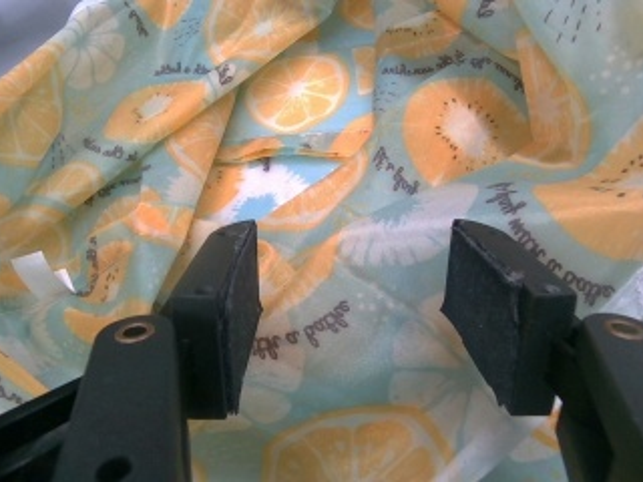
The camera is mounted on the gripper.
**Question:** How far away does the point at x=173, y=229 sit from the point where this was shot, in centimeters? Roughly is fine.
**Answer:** 16 cm

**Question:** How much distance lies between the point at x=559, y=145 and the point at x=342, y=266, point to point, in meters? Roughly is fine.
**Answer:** 0.08 m

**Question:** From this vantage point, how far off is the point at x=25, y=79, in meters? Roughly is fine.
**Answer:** 0.17 m

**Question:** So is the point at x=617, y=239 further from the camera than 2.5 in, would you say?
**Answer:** Yep

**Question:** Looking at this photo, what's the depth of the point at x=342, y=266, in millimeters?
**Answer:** 119 mm

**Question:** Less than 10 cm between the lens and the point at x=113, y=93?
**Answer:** Nope

